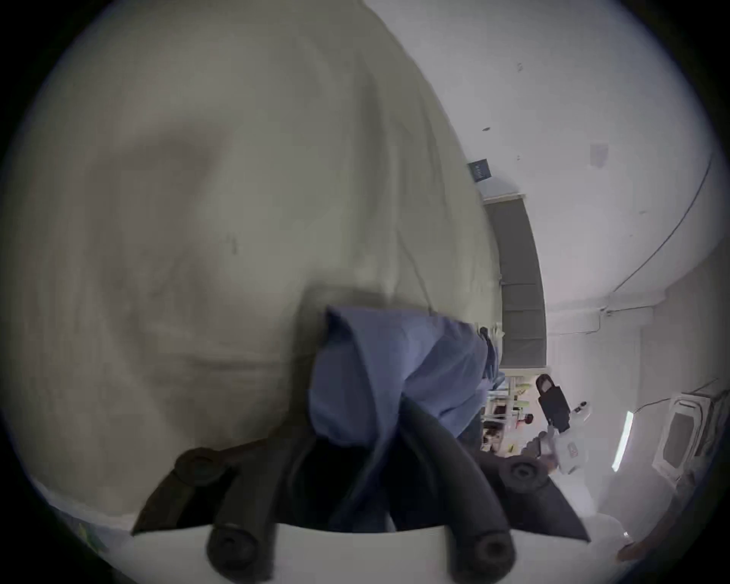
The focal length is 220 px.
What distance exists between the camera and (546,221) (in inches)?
54.96

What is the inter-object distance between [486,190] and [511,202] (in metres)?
0.200

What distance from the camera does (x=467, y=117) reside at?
0.791m

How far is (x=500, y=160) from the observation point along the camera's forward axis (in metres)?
1.005

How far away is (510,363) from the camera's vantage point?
970 millimetres

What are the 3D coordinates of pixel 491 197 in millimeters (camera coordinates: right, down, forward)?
(925, -698, 1312)

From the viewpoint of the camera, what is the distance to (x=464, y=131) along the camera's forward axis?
0.883 metres

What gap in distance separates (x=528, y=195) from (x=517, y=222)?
316 mm

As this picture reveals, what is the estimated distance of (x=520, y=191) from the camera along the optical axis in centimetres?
119.4

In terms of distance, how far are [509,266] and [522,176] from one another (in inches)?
25.82

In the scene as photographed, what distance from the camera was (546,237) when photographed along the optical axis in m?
1.496

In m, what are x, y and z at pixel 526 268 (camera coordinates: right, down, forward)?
(0.959, -0.143, 1.054)

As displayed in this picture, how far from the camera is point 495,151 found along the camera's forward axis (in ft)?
3.107

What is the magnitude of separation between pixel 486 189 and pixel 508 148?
39.8 cm

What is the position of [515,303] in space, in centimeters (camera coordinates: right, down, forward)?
(85.7, 6.3, 104.6)

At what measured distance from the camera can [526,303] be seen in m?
1.011
